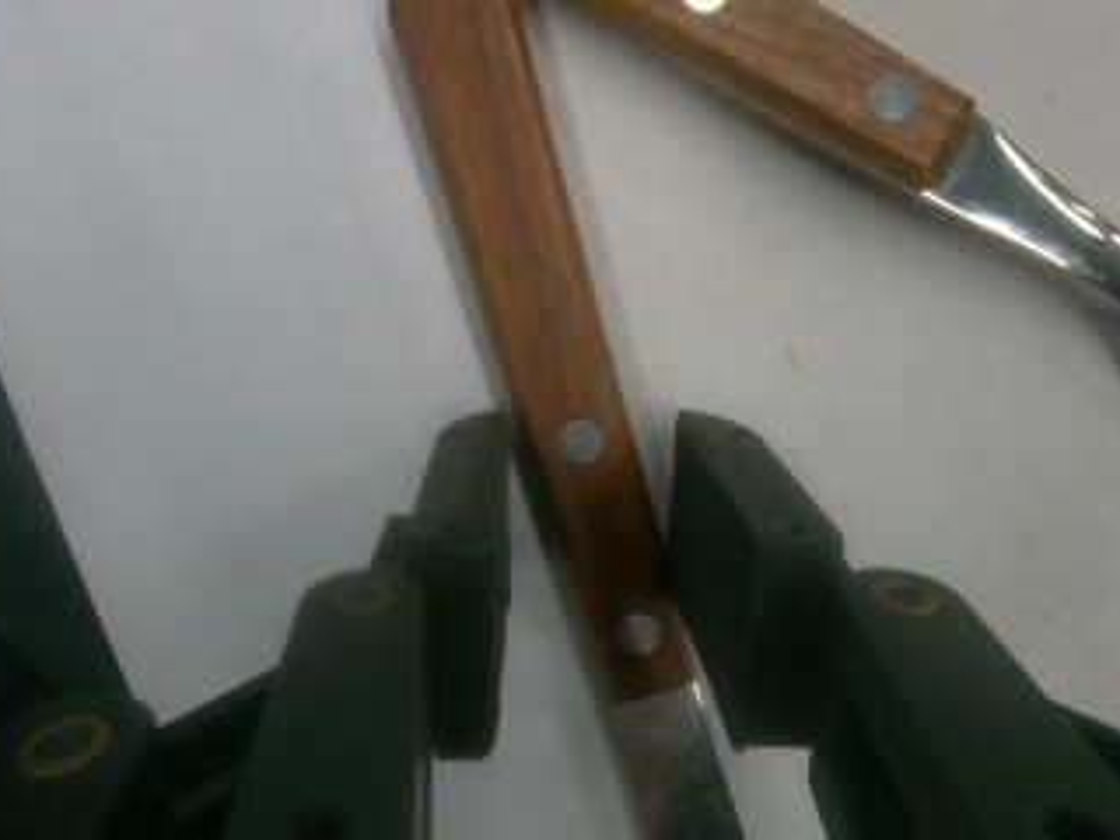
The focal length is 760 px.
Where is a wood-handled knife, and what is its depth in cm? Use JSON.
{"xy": [537, 299], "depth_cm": 9.9}
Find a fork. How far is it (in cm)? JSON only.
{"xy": [904, 134], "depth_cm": 9.4}
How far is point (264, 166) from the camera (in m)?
0.106
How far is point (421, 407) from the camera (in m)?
0.110
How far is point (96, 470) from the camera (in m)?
0.110
